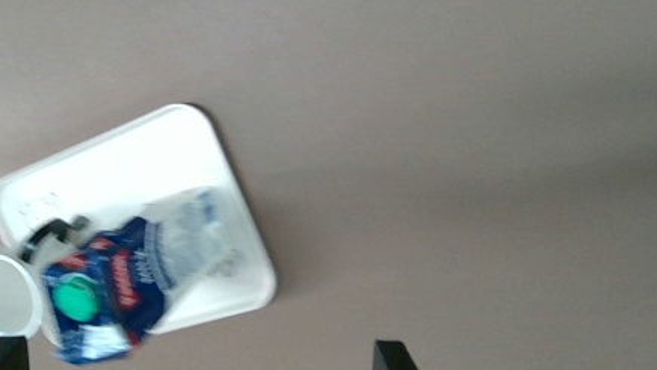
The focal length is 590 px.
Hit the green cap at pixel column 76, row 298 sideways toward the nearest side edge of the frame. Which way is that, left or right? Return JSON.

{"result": "left"}

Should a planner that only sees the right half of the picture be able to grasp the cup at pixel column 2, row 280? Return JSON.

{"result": "no"}

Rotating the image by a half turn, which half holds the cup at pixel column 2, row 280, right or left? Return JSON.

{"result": "right"}

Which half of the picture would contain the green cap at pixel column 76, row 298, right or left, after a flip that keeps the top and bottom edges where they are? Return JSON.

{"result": "right"}

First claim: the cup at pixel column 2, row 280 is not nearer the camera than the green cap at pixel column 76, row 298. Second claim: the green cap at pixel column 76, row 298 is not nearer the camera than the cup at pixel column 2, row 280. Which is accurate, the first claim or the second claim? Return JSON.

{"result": "the first claim"}

